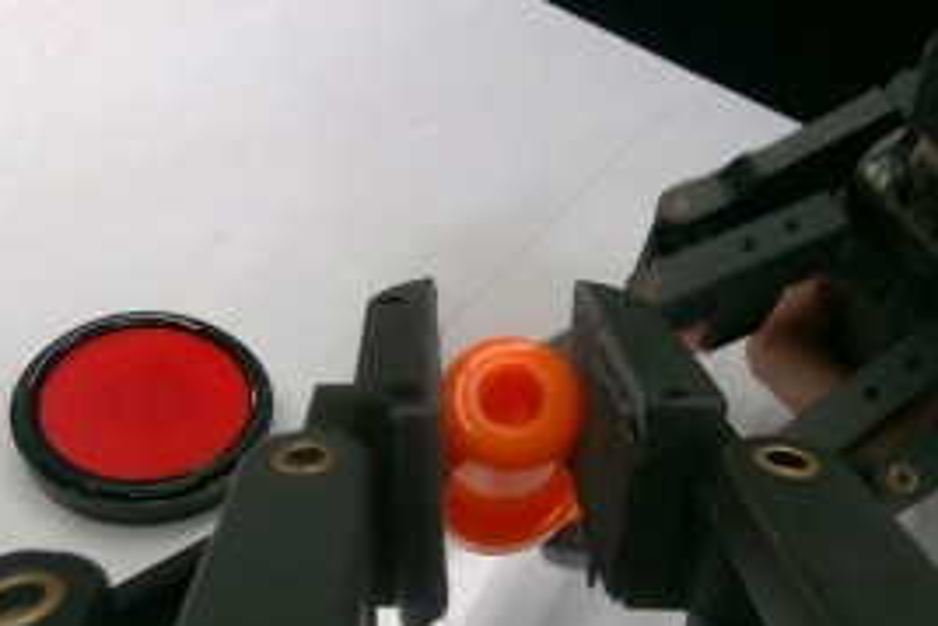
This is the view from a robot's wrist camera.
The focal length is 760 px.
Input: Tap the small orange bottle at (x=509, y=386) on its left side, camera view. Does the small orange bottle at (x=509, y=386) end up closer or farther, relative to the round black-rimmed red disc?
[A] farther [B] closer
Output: A
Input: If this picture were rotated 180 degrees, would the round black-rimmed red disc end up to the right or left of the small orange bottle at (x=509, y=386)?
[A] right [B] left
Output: A
